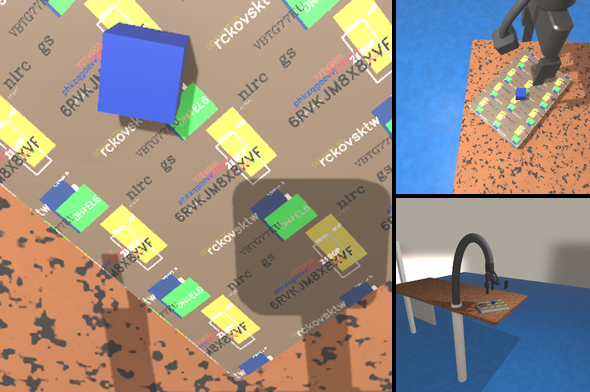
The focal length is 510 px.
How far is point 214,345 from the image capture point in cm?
22.5

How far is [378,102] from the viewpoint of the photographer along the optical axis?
0.575ft

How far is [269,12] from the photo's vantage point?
0.165 meters

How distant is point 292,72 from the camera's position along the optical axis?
17.3 centimetres

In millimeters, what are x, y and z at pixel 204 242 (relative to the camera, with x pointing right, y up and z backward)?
(4, -18, -203)

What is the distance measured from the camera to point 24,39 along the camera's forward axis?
17.4 centimetres

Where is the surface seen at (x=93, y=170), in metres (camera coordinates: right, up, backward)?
(-0.038, 0.009, -0.193)

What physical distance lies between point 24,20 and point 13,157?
1.92 inches

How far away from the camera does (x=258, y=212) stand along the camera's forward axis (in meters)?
0.196

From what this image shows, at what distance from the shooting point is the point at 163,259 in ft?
0.682

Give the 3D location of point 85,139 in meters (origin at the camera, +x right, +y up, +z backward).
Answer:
(-0.040, 0.020, -0.188)

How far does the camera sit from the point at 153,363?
0.886 ft

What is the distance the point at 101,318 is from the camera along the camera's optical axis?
25.9 cm
